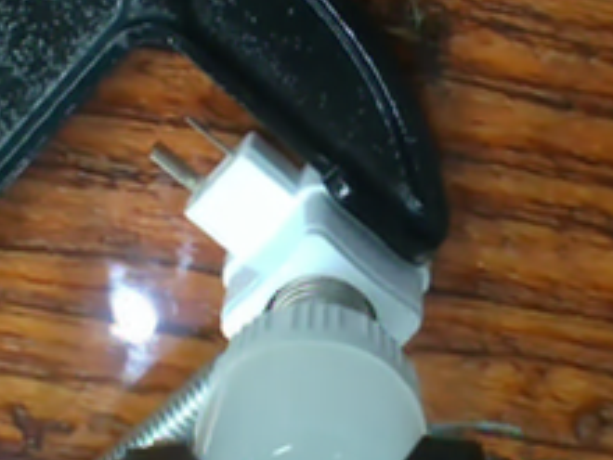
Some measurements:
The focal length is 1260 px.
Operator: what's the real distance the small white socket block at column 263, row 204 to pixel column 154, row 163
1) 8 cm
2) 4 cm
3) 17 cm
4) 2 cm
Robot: 2
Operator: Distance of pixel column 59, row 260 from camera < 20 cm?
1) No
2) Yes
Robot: 1
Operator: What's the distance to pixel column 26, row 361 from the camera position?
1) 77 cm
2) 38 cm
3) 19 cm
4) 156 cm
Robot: 2
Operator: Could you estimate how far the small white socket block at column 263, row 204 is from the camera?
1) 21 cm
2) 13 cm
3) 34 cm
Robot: 3
